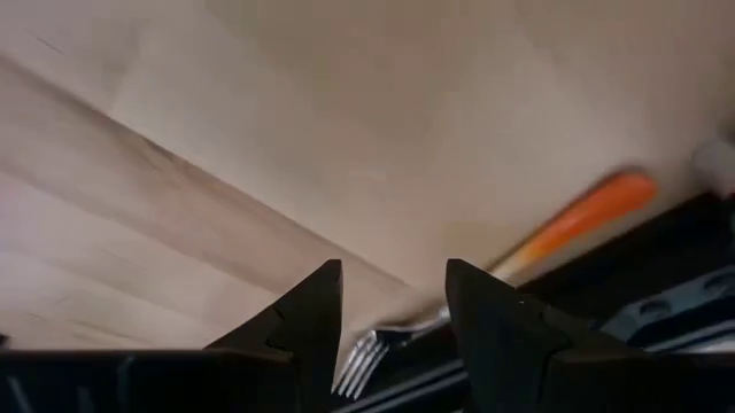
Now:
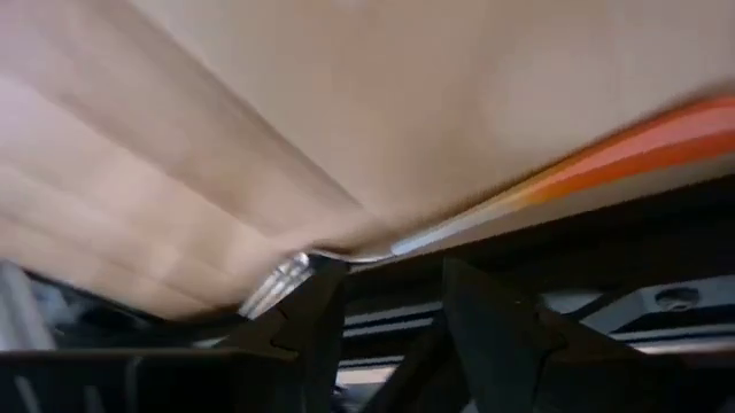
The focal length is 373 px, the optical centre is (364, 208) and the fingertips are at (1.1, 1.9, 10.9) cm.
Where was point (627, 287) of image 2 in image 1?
[615, 306]
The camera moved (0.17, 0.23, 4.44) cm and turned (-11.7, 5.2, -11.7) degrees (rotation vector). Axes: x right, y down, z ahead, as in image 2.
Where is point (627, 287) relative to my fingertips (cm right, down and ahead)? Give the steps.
In image 1: (615, 306)
Lens distortion: small
Corrected for the turn = (615, 306) rotated by (11.7, -5.2, 11.7) degrees = (545, 266)
Shift in x = 545 − 627 = -82 px
Pixels from centre = 545 − 364 = 181 px
Depth = (focal length × move right − pixels from centre × move ahead) ÷ shift = (373 × 0.17 − 181 × 4.44) ÷ (-82) = (63.41 − 803.64) ÷ (-82) = -740.23 ÷ (-82) = 9.0 cm
Right of the camera = (x − centre x) × depth ÷ focal length = (627 − 364) × 9.0 ÷ 373 = 6.3 cm
Down from the camera = (y − centre y) × depth ÷ focal length = (287 − 208) × 9.0 ÷ 373 = 1.9 cm
From the fingertips = (right, down, depth) − fingertips = (6.3, 1.9, 9.0) − (1.1, 1.9, 10.9) = (5.2, 0.0, -1.9) cm
If I closed now, would that point be between the fingertips? no
